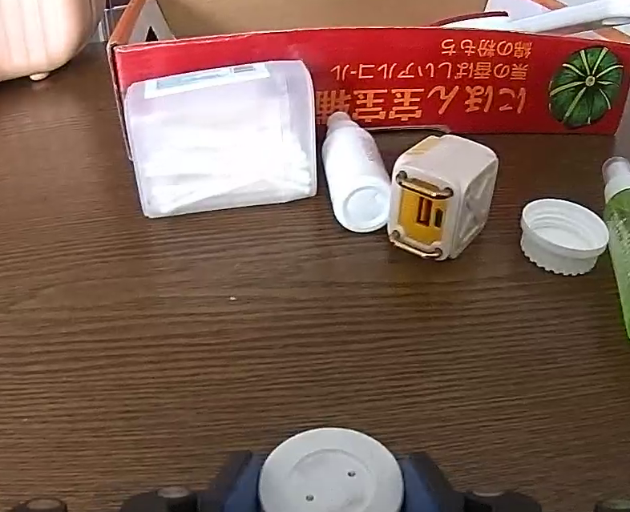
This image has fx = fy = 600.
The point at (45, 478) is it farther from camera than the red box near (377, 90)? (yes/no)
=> no
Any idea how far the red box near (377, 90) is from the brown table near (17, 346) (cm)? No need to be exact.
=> around 23 centimetres
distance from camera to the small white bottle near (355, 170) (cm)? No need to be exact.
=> around 26 centimetres
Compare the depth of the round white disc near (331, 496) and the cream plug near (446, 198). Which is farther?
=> the cream plug
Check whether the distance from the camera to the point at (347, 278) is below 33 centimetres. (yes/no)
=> yes
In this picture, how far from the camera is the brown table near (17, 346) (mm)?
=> around 210 millimetres
